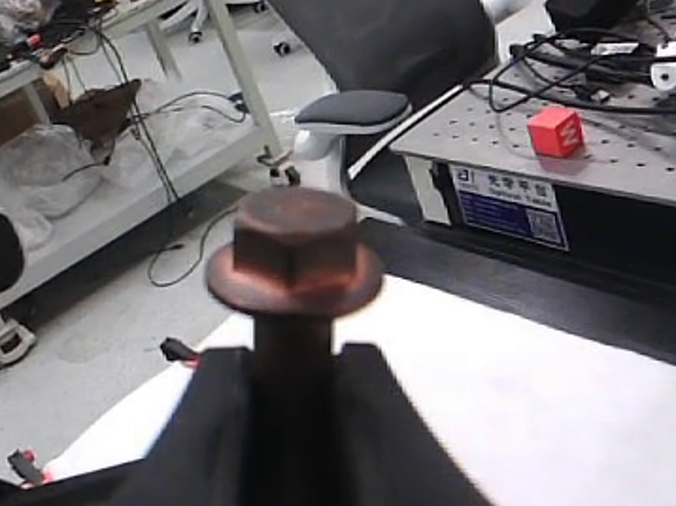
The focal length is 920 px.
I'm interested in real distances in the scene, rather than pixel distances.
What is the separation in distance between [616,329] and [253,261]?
2.105 ft

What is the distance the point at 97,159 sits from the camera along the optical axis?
10.904 ft

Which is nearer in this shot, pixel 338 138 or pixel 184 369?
pixel 184 369

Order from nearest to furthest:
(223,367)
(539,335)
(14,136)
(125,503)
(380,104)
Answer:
(125,503) < (223,367) < (539,335) < (380,104) < (14,136)

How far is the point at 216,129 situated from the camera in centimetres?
341.5

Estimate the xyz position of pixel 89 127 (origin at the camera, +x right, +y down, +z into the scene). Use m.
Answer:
(-0.924, -0.466, 3.365)

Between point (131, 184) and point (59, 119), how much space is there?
37.9 centimetres

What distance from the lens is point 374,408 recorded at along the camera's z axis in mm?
107

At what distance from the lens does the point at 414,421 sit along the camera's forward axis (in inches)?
4.19

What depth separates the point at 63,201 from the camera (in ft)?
10.703

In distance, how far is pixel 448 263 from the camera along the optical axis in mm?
856

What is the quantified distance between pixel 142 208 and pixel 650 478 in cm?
280.4

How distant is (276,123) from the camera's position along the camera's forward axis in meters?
3.639

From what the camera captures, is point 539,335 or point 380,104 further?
point 380,104

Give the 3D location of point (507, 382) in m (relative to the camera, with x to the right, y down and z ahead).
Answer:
(0.120, 0.091, 0.677)

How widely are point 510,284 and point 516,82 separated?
25.4 centimetres

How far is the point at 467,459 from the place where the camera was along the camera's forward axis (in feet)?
2.053

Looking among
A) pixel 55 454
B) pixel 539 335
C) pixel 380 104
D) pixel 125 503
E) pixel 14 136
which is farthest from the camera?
pixel 14 136

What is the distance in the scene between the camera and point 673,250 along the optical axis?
2.427ft

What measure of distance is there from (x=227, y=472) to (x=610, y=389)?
0.581 m

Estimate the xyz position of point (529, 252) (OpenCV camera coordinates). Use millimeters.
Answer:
(177, -2, 867)

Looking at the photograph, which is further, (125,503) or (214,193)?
(214,193)
